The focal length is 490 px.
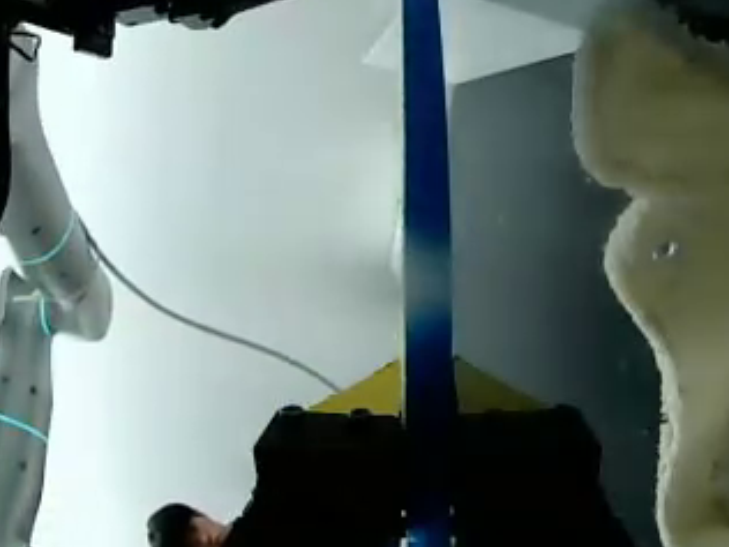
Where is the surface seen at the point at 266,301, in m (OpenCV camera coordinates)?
(-0.326, 0.097, 1.601)

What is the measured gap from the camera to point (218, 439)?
5.411 feet

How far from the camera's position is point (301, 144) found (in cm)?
146.8

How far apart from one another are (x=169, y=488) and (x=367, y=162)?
4.749 feet

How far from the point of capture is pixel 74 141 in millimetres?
1405

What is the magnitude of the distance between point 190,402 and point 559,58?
1.585 m

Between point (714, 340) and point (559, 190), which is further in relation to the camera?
point (559, 190)

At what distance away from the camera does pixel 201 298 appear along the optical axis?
1.574 meters

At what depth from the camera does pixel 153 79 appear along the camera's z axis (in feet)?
4.483

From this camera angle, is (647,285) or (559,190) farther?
(559,190)

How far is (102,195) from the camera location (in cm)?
146.5

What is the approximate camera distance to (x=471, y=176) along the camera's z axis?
549 millimetres

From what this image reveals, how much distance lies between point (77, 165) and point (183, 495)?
1.270 meters

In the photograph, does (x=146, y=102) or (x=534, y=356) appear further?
(x=146, y=102)

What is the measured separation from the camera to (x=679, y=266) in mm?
123

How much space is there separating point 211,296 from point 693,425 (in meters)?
1.566

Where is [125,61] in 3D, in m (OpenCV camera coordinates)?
(-0.801, -0.641, 1.340)
